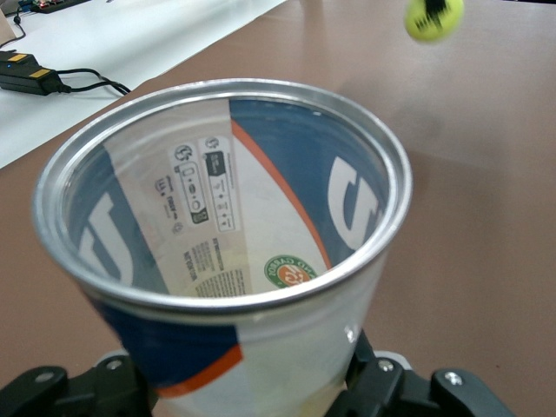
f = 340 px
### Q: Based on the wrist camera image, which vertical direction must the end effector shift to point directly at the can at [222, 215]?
up

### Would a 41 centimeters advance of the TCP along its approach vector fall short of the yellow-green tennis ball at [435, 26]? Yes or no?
no

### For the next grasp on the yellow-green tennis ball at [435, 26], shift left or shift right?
right

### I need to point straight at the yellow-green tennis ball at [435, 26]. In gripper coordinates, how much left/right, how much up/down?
right: 18.2 centimeters / up: 25.0 centimeters

